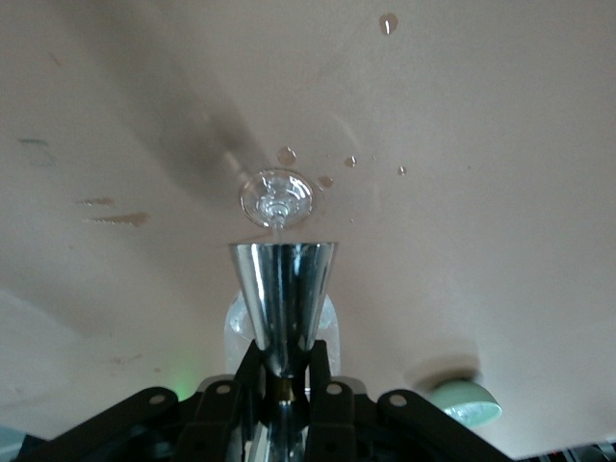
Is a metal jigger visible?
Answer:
Yes.
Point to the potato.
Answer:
No potato in this image.
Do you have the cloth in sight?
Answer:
No.
